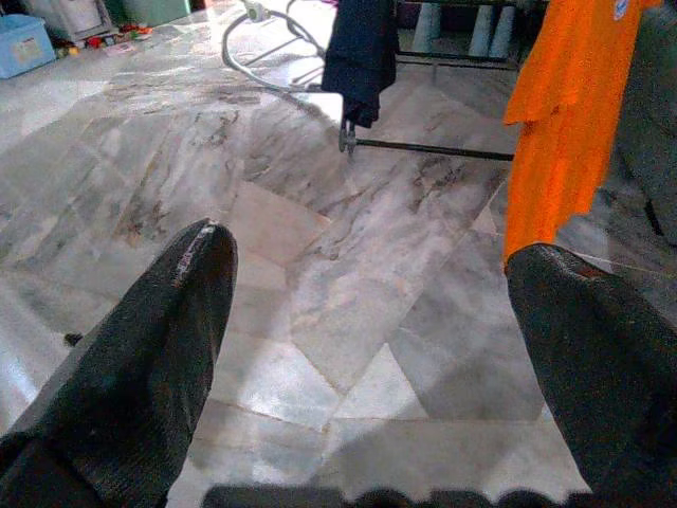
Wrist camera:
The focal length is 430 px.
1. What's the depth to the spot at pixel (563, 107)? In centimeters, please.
62.8 cm.
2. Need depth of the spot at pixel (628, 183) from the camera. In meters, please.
1.179 m.
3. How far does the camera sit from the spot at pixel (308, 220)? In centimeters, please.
109.7 cm.
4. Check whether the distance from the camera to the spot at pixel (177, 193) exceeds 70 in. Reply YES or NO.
NO.
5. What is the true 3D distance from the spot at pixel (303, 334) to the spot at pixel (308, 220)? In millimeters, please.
341 mm.
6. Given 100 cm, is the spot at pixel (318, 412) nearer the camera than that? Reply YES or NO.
YES.
